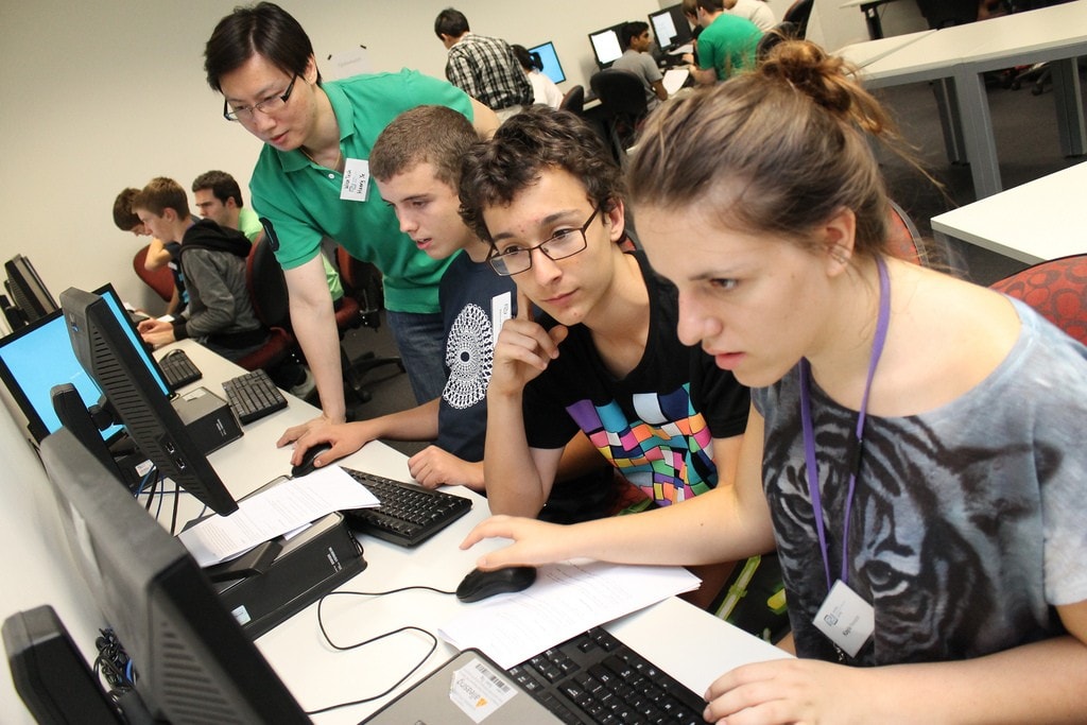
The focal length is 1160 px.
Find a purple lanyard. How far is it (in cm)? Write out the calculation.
Pixel: (860, 426)
Endpoints: (827, 589), (879, 257)
Size in pixels = sqrt((879 - 827)^2 + (589 - 257)^2) = 336 px
Real size ≈ 31.3 cm
Distance = focal length * real size / size in pixels = 1160 * 31.3 / 336 = 108.1 cm
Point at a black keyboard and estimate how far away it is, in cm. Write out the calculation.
Pixel: (404, 510)
Endpoints: (342, 511), (465, 513)
Size in pixels = sqrt((465 - 342)^2 + (513 - 511)^2) = 123 px
Real size ≈ 16.1 cm
Distance = focal length * real size / size in pixels = 1160 * 16.1 / 123 = 151.8 cm
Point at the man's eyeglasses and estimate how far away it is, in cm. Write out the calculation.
Pixel: (548, 246)
Endpoints: (494, 269), (599, 212)
Size in pixels = sqrt((599 - 494)^2 + (269 - 212)^2) = 119 px
Real size ≈ 14.2 cm
Distance = focal length * real size / size in pixels = 1160 * 14.2 / 119 = 138.4 cm
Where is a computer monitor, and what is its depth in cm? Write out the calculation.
Pixel: (139, 396)
Endpoints: (68, 289), (220, 513)
Size in pixels = sqrt((220 - 68)^2 + (513 - 289)^2) = 271 px
Real size ≈ 30.9 cm
Distance = focal length * real size / size in pixels = 1160 * 30.9 / 271 = 132.3 cm
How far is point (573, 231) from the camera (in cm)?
136.9
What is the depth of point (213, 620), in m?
0.747
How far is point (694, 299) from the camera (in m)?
0.994
